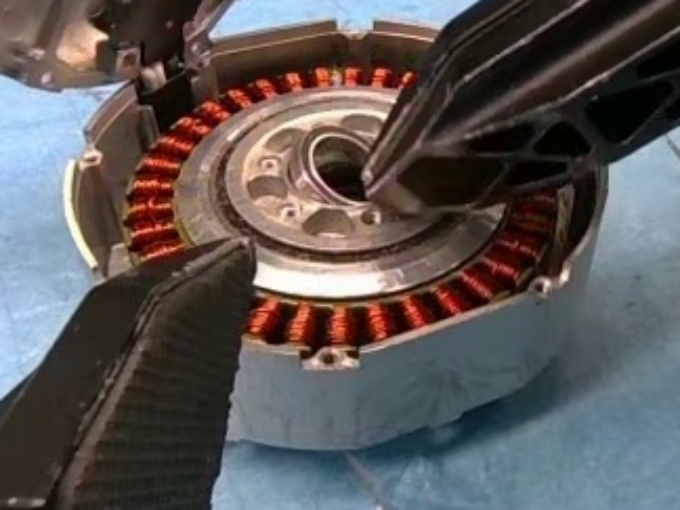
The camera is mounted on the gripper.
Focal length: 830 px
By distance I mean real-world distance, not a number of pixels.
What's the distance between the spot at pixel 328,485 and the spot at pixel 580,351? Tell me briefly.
Approximately 5.2 cm.

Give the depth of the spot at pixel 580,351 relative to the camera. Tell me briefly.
That's 15.1 cm.

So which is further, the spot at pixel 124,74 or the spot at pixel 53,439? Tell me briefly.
The spot at pixel 124,74 is deeper.

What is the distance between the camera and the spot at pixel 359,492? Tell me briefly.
About 13.3 cm.

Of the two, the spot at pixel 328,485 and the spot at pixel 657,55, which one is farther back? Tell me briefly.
The spot at pixel 328,485 is the farther one.

